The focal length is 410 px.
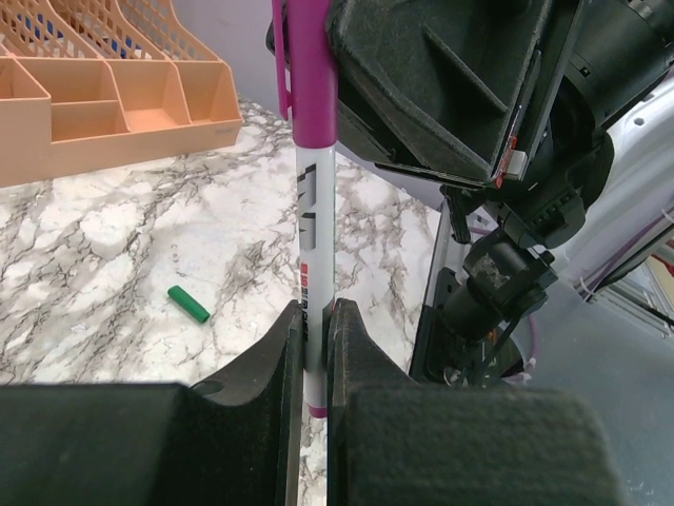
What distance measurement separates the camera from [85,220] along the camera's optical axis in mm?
385

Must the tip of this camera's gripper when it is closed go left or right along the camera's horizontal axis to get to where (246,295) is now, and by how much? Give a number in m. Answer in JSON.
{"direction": "left", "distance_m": 0.086}

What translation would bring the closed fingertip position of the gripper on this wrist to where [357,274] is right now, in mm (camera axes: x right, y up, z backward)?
(27, -1, -357)

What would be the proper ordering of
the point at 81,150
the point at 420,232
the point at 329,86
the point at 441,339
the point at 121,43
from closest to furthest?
the point at 329,86
the point at 81,150
the point at 441,339
the point at 121,43
the point at 420,232

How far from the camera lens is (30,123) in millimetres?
349

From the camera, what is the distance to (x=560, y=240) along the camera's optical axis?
28.4 cm

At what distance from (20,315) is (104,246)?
0.305 ft

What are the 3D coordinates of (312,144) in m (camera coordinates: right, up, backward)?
(-0.007, 0.027, -0.100)

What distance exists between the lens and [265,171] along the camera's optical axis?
57.2 cm

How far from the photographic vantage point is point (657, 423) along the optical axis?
1.864 feet

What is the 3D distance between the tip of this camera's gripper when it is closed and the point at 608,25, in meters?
0.198

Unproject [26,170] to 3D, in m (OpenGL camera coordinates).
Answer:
(-0.289, 0.081, -0.376)

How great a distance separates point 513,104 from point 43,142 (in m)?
0.405

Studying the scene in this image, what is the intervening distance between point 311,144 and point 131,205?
15.20 inches

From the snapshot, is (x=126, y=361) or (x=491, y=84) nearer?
(x=491, y=84)

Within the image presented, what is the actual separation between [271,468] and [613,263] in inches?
30.68

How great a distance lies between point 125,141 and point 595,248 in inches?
27.77

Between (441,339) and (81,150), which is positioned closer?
(81,150)

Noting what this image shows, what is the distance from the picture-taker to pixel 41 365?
28.7cm

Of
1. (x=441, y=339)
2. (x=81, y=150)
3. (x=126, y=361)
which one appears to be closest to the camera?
(x=126, y=361)

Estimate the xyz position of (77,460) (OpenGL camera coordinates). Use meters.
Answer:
(-0.020, -0.015, -0.031)

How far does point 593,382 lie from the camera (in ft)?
1.859

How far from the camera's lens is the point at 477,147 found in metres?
0.139

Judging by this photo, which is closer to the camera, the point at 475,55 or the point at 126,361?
the point at 475,55

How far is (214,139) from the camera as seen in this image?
54.1cm

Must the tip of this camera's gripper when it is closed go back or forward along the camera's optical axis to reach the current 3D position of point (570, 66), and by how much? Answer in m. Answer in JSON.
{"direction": "forward", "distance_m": 0.055}

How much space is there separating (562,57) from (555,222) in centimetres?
13.9
